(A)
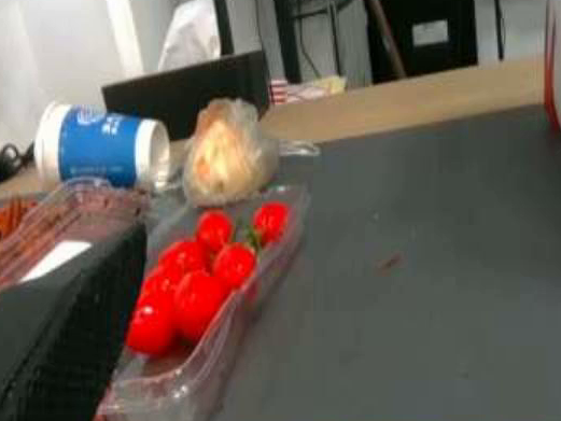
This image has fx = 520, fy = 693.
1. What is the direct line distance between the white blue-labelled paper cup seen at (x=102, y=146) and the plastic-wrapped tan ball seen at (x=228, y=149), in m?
0.154 m.
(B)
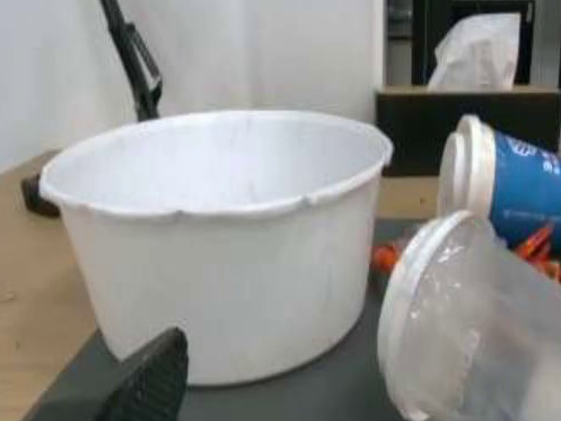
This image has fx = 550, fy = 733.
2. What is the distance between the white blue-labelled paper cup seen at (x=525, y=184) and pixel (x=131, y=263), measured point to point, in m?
0.298 m.
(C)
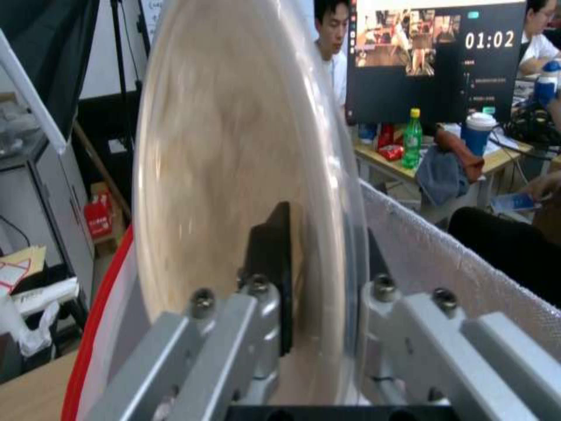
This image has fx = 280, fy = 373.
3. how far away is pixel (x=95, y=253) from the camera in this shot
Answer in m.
2.058 m.
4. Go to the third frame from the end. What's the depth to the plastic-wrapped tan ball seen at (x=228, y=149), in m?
0.488 m.
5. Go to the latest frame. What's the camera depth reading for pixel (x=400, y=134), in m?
1.201 m.
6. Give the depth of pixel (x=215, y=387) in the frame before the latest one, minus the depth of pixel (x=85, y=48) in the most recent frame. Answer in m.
-0.574 m.
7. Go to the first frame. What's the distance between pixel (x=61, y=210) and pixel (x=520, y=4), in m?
2.547 m.
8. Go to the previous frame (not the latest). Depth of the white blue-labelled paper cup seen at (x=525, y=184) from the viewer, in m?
0.425 m.
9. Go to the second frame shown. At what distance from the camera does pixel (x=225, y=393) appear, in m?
0.329 m.
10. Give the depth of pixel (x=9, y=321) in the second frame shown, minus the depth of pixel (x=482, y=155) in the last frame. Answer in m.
-0.696 m.
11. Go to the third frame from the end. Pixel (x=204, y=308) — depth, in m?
0.290 m.
